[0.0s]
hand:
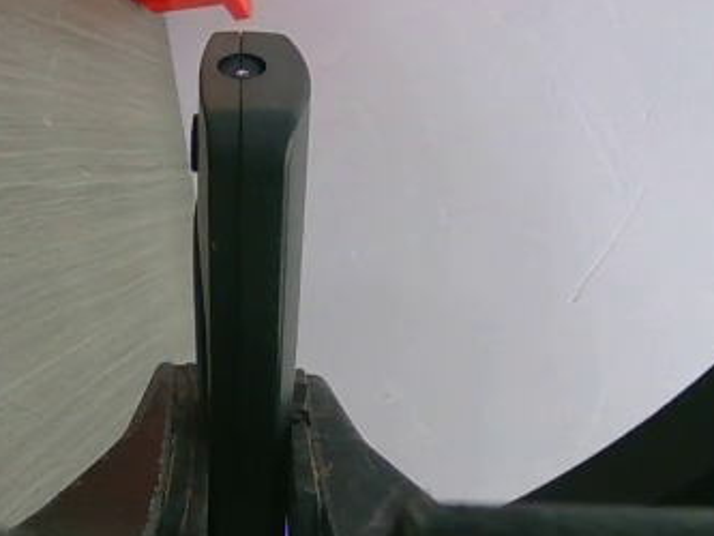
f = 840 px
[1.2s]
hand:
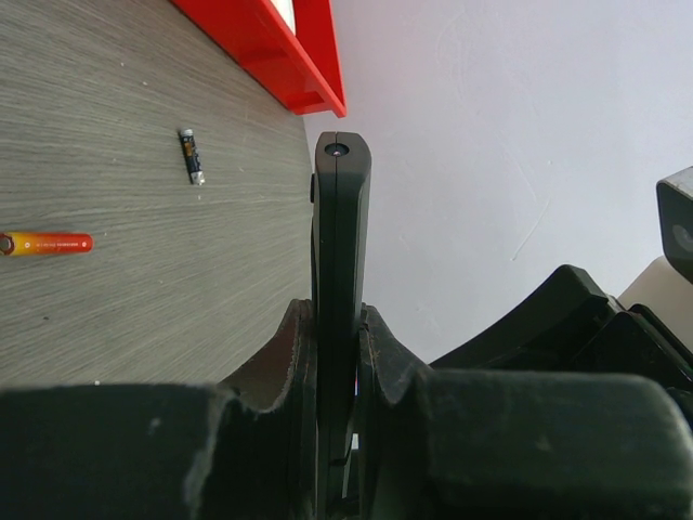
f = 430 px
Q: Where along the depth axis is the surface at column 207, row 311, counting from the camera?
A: 33.3 centimetres
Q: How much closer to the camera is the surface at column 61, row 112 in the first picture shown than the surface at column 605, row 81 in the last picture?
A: 20.5 centimetres
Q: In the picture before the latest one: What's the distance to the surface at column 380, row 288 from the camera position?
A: 73.9 centimetres
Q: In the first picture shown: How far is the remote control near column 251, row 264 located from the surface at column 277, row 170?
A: 1.2 centimetres
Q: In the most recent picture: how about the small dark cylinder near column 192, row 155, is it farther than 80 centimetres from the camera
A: no
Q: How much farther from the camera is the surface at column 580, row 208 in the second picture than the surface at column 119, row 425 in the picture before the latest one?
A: 21.6 centimetres
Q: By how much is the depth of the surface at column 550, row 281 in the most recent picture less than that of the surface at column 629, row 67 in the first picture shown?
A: 54.3 centimetres
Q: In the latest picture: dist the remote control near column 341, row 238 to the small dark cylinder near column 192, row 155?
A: 27.4 centimetres
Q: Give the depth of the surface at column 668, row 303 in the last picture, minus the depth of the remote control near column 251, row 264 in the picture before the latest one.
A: 5.4 centimetres
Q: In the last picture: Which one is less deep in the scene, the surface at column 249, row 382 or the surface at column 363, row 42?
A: the surface at column 249, row 382
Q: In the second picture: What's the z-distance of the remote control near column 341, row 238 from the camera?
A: 9.6 centimetres
